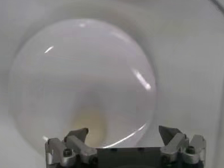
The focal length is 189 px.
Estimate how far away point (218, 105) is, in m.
0.485
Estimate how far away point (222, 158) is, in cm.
46.1
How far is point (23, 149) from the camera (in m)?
0.398
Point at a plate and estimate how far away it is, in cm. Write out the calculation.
Position in the image: (84, 68)
Edges: (9, 89), (155, 79)
Size in pixels = sqrt((155 - 9)**2 + (89 - 79)**2) = 146 px
True size ~ 31.1 cm
Depth = focal length * true size / size in pixels = 189 * 31.1 / 146 = 40.3 cm
